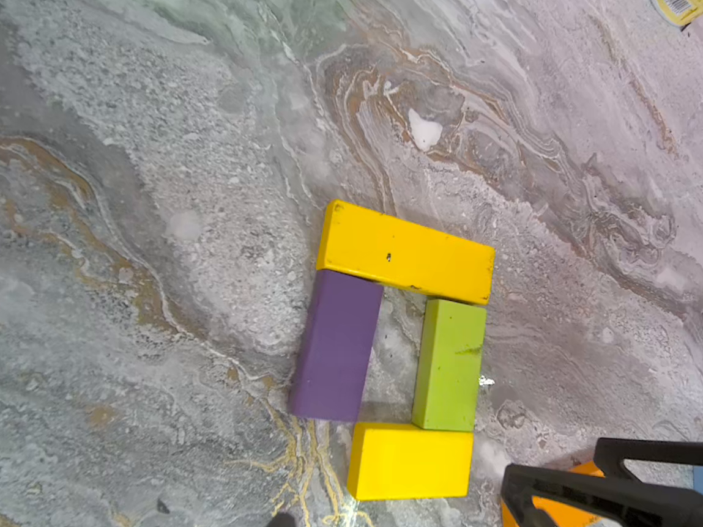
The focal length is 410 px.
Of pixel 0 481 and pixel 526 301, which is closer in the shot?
pixel 0 481

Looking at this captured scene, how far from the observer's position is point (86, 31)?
18.0cm

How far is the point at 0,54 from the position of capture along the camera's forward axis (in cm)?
17.1

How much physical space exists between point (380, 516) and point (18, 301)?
0.170 m

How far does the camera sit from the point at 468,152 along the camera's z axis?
231 millimetres

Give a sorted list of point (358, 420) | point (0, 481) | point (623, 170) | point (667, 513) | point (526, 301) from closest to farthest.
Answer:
1. point (667, 513)
2. point (0, 481)
3. point (358, 420)
4. point (526, 301)
5. point (623, 170)

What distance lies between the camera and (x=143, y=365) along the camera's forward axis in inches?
6.80

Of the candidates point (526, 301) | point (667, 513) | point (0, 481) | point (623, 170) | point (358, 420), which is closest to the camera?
point (667, 513)

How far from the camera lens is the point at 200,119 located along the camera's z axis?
0.189 m

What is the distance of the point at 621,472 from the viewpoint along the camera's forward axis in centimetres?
19.6

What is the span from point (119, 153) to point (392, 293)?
0.126m

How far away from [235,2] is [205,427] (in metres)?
0.172

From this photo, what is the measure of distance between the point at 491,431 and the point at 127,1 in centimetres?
25.1

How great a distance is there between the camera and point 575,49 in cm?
26.7

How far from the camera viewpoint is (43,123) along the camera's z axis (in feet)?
0.565

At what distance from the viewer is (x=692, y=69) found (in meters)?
0.310

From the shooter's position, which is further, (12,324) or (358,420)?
(358,420)

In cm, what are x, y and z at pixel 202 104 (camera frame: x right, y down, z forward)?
(-6.1, -6.2, 19.0)

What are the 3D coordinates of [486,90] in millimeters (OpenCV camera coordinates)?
(80, -94, 240)

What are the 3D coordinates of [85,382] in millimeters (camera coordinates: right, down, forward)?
(-97, 42, 167)

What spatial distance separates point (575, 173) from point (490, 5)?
109mm

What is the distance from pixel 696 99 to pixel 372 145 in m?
0.296
